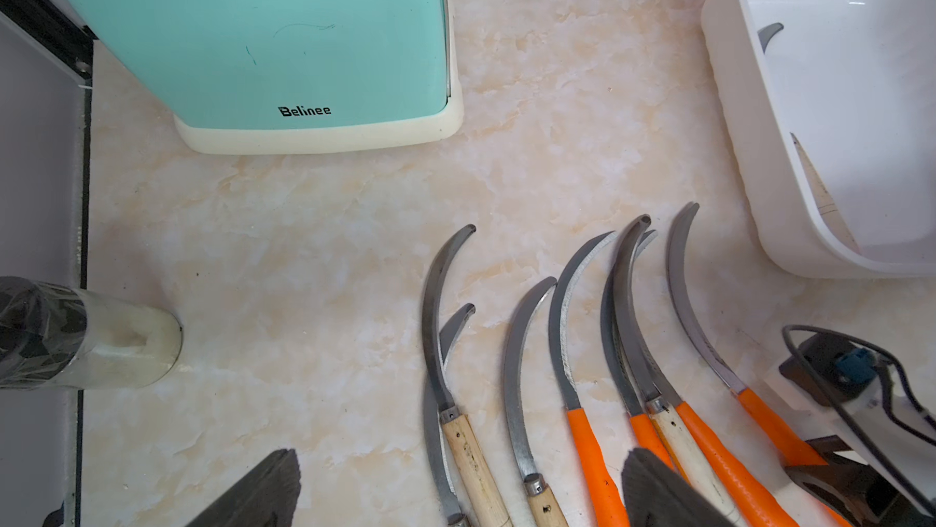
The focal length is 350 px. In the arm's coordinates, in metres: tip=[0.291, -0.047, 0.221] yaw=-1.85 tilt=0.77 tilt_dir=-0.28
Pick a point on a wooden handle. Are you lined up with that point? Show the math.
Wooden handle: at (496, 524)
Where the gripper would land if lowered vertically: (456, 418)
Error right in the image ~ 0.029 m
Error up in the image ~ -0.068 m
Image right, in the arm's axes = (cos(yaw), sin(yaw)) = (cos(-1.85), sin(-1.85)) = (-0.276, -0.961)
Image up, in the arm's axes = (-sin(yaw), cos(yaw)) = (0.961, -0.276)
Move = error right * image right + error up * image up = 0.029 * (-0.276, -0.961) + (-0.068) * (0.961, -0.276) = (-0.073, -0.009) m
Target = tip + move = (0.291, -0.047) + (-0.073, -0.009) = (0.218, -0.056) m
Distance to move = sqrt((-0.073)**2 + (-0.009)**2) = 0.074 m
Lined up (within 0.02 m)? 0.074 >= 0.02, so no
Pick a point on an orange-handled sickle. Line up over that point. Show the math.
Orange-handled sickle: at (796, 452)
Where the gripper would land if lowered vertically: (456, 418)
Error right in the image ~ 0.277 m
Error up in the image ~ -0.026 m
Image right, in the arm's axes = (cos(yaw), sin(yaw)) = (cos(-1.85), sin(-1.85)) = (-0.276, -0.961)
Image up, in the arm's axes = (-sin(yaw), cos(yaw)) = (0.961, -0.276)
Move = error right * image right + error up * image up = 0.277 * (-0.276, -0.961) + (-0.026) * (0.961, -0.276) = (-0.101, -0.259) m
Target = tip + move = (0.291, -0.047) + (-0.101, -0.259) = (0.190, -0.306) m
Distance to move = sqrt((-0.101)**2 + (-0.259)**2) = 0.278 m
Lined up already (within 0.02 m)? 0.278 >= 0.02, so no
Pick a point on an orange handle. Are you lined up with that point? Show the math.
Orange handle: at (772, 524)
Where the gripper would land if lowered vertically: (456, 418)
Error right in the image ~ 0.244 m
Error up in the image ~ -0.072 m
Image right, in the arm's axes = (cos(yaw), sin(yaw)) = (cos(-1.85), sin(-1.85)) = (-0.276, -0.961)
Image up, in the arm's axes = (-sin(yaw), cos(yaw)) = (0.961, -0.276)
Move = error right * image right + error up * image up = 0.244 * (-0.276, -0.961) + (-0.072) * (0.961, -0.276) = (-0.137, -0.215) m
Target = tip + move = (0.291, -0.047) + (-0.137, -0.215) = (0.154, -0.262) m
Distance to move = sqrt((-0.137)**2 + (-0.215)**2) = 0.255 m
Lined up (within 0.02 m)? 0.255 >= 0.02, so no
